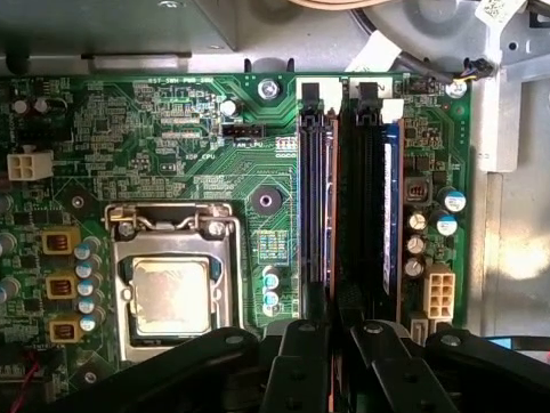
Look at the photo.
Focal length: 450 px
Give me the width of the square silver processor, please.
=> Around 1.2 inches
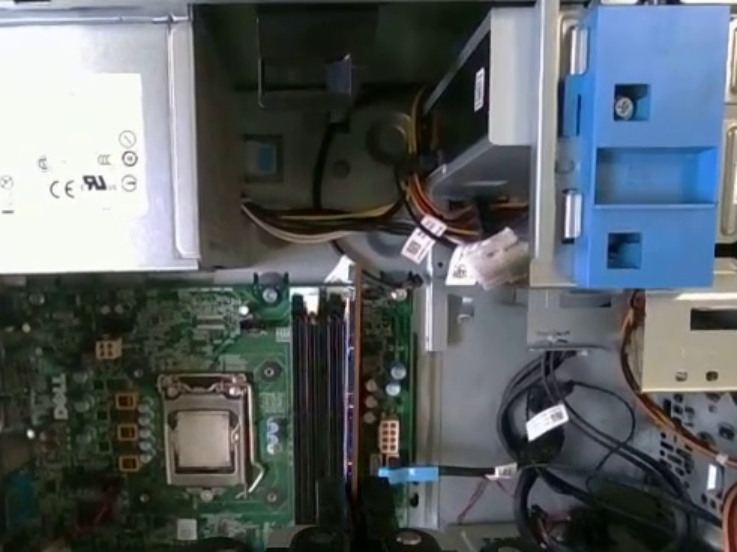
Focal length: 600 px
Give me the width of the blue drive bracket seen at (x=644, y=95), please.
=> Around 1.8 inches
